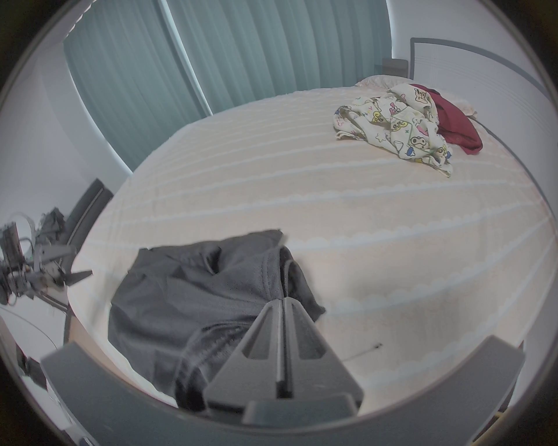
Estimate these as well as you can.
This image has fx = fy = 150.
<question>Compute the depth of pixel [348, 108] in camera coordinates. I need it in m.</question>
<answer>0.286</answer>
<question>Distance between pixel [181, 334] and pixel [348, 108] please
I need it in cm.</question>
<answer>51.0</answer>
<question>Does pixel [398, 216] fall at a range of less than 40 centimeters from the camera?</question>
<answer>yep</answer>
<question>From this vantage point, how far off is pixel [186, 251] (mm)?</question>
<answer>190</answer>
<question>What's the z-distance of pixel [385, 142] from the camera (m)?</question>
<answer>0.246</answer>
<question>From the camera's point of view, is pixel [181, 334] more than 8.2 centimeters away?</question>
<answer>yep</answer>
